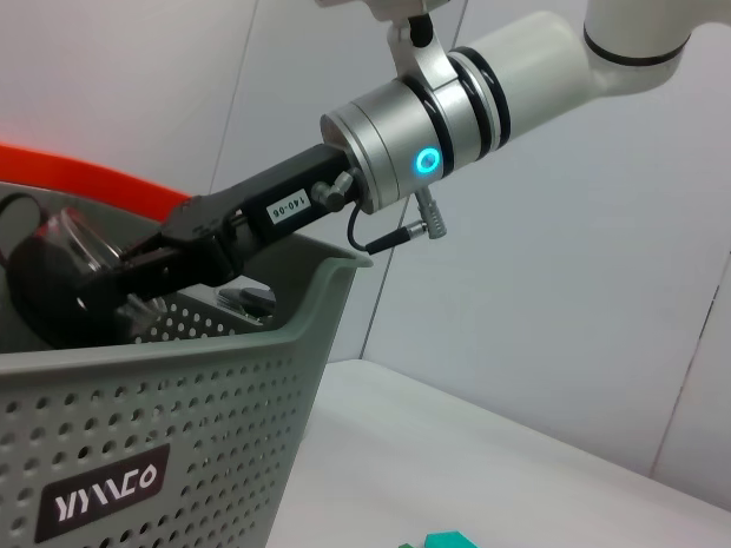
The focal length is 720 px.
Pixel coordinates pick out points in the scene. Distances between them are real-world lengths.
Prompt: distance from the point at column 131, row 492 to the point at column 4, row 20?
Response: 32 cm.

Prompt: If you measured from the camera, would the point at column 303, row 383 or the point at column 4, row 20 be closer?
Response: The point at column 303, row 383.

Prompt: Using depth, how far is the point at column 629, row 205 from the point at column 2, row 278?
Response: 69 cm.

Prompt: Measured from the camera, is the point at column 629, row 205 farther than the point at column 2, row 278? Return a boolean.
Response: True

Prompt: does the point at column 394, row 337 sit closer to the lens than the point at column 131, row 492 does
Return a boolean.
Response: False

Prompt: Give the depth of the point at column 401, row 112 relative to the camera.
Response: 40 cm.

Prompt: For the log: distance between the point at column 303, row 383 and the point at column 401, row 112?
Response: 16 cm.

